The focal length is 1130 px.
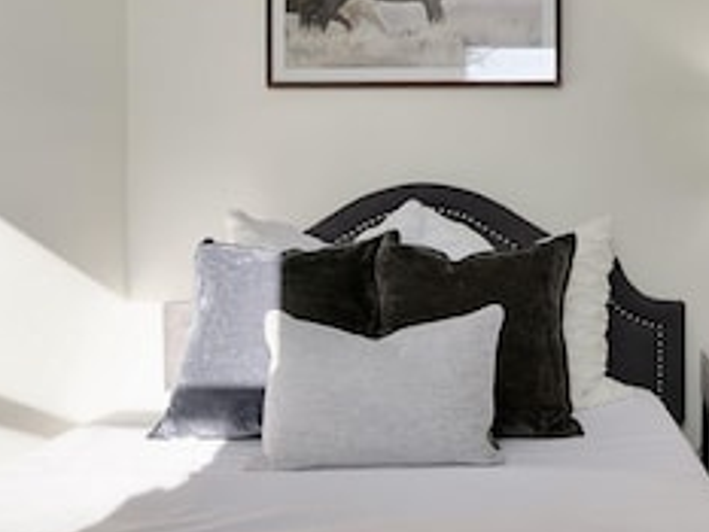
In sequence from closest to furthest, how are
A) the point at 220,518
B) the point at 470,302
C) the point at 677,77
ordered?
the point at 220,518 < the point at 470,302 < the point at 677,77

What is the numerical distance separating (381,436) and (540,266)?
0.77 m

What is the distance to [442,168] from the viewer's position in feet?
11.5

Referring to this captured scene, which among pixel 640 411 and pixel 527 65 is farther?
pixel 527 65

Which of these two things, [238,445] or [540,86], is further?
[540,86]

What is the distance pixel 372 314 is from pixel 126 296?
112cm

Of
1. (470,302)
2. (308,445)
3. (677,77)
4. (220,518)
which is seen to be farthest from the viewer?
(677,77)

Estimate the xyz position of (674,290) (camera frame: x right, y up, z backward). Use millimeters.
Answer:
(983, -78, -3375)

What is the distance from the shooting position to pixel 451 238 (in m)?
3.29

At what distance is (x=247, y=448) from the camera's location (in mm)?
2581

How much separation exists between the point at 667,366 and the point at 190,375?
1411 millimetres

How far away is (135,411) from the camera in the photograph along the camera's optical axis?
322cm

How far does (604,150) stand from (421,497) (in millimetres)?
1731

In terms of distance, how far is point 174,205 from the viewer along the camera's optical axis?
3.63m

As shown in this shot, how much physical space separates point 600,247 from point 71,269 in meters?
1.47

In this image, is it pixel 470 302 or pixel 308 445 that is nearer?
pixel 308 445

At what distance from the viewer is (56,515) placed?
2004 millimetres

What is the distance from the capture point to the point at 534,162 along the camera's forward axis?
3440 mm

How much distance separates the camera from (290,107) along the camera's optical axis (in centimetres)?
357

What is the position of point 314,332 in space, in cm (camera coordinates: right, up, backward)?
(-7, -14, -239)

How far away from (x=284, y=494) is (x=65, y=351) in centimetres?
142

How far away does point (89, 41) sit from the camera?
3.43 metres

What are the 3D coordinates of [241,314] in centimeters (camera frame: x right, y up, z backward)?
(-26, -12, -282)
